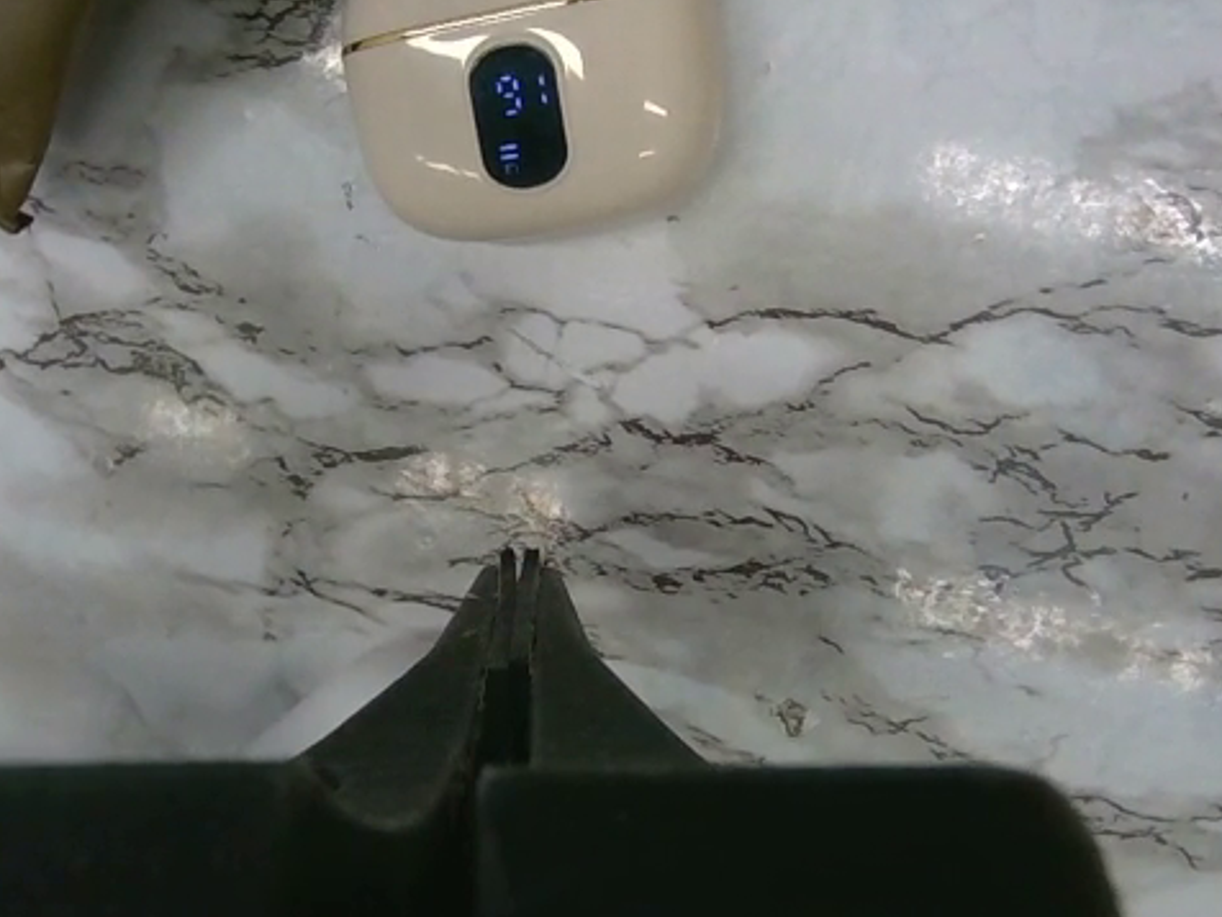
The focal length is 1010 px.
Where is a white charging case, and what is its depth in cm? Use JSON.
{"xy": [532, 52], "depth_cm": 13.4}
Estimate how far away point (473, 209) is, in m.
0.145
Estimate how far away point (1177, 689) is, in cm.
16.5
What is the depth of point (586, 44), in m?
0.133
